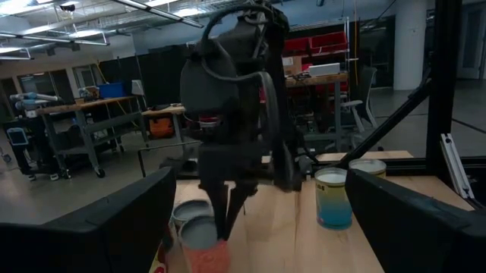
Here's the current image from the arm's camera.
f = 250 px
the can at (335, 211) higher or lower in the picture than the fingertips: Lower.
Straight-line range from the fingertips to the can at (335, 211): 39.1 centimetres.
